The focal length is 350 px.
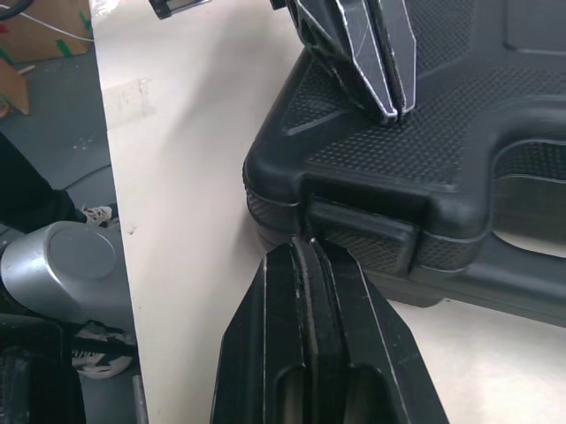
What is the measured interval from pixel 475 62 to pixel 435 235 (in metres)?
0.066

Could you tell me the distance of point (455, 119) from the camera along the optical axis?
0.097 metres

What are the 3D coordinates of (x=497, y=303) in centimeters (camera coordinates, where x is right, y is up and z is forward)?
(6.2, -2.6, 9.9)

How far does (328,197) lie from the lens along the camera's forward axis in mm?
94

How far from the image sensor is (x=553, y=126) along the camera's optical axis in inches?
3.84

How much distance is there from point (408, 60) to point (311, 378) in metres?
0.084

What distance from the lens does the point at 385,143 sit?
9.3 cm

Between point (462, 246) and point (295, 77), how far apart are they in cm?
7.3

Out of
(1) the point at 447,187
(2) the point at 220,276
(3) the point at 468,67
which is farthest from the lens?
(2) the point at 220,276

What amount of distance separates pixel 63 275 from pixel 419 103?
30.8cm

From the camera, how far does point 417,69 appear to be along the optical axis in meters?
0.109

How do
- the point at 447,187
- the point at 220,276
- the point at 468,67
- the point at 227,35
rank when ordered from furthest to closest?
the point at 227,35, the point at 220,276, the point at 468,67, the point at 447,187

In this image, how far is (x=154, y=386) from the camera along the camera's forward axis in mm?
125

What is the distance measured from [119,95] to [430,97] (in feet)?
0.697

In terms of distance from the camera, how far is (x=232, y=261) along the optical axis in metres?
0.151

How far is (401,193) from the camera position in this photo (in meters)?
0.086

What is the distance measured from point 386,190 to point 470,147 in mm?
28

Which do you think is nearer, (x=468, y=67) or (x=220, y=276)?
(x=468, y=67)

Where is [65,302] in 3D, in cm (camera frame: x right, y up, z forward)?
(-18.8, -7.7, 29.5)

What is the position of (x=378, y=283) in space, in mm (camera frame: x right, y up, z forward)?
(31, -23, 112)

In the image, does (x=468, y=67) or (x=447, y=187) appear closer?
(x=447, y=187)

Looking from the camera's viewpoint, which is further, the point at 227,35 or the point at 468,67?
the point at 227,35

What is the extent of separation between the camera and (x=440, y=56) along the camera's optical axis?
0.374 feet
